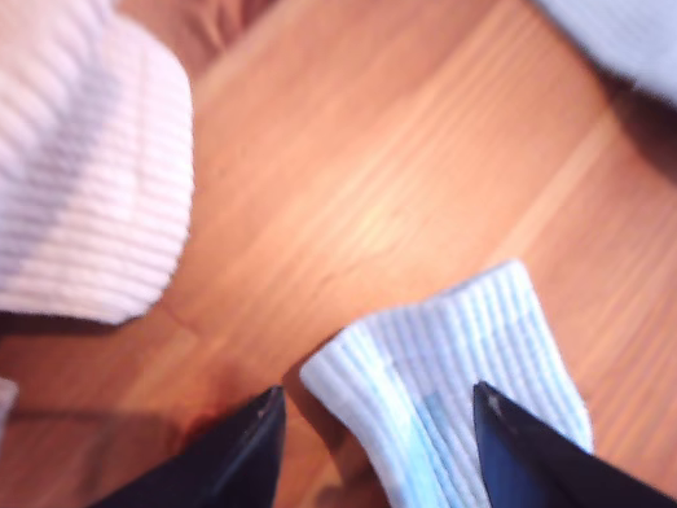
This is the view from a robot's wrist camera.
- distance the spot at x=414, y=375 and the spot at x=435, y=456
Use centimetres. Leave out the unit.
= 2.0
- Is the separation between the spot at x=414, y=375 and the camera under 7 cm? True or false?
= False
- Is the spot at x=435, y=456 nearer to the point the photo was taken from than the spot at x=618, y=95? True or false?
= True
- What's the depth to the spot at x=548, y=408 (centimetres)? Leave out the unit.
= 14.7
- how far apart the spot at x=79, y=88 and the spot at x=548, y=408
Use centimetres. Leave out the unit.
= 13.2
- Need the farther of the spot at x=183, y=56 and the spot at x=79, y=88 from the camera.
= spot at x=183, y=56
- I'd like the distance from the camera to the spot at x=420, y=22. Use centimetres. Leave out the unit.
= 17.3
